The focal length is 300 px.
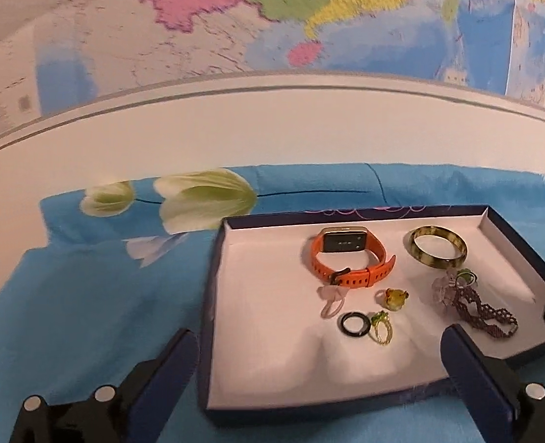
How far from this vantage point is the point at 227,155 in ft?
1.15

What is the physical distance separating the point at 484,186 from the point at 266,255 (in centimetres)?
31.3

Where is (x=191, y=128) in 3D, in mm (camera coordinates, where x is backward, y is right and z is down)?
(-335, -97, -109)

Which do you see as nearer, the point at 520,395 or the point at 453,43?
the point at 520,395

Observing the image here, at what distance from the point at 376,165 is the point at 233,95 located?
0.19 meters

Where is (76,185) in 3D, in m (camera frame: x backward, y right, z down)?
(-0.362, -0.281, -0.055)

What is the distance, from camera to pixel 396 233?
0.948 ft

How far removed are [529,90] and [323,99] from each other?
1.014 feet

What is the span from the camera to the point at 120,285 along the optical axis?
0.839 ft

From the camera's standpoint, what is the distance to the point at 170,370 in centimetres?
8.7

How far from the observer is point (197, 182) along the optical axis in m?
0.35

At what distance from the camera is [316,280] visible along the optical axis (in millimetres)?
246

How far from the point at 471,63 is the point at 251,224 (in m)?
0.33

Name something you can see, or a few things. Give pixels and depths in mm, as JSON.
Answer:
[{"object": "green stone", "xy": [382, 328], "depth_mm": 199}, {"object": "shallow navy-rimmed white tray", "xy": [213, 310], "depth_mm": 200}]

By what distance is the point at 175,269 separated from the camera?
0.27 meters

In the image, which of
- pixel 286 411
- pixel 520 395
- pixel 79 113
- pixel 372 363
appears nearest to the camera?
pixel 520 395

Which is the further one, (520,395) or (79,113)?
(79,113)

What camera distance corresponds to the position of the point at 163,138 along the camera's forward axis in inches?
13.34
